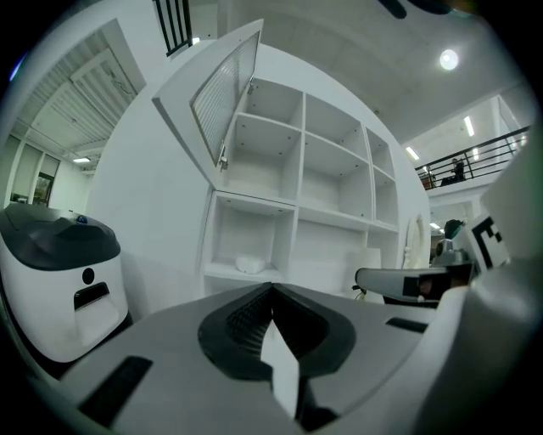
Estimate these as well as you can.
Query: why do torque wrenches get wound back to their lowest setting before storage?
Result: It takes the load off the internal spring so the calibration doesn't drift.
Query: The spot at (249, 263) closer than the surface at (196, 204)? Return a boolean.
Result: true
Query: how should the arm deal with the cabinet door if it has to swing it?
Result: Push or pull it gently near the edge away from the hinges, and follow its arc so the hinges aren't strained.
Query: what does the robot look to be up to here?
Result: It seems to be working at an open cabinet, maybe putting something on a shelf or taking it off, though the photo alone doesn't settle which.
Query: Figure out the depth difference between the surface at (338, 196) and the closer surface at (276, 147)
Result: roughly 16.4 centimeters
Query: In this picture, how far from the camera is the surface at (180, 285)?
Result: roughly 54.8 centimeters
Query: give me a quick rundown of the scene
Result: A gripper with dark fingers is in front of a white shelving unit with mostly empty compartments and one door swung open. A rounded white machine with a dark top stands on the left, and part of a robot arm shows on the right. Behind that is a bright indoor space with ceiling lights and an upper level with a railing.
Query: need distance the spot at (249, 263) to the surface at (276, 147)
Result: roughly 54.7 centimeters
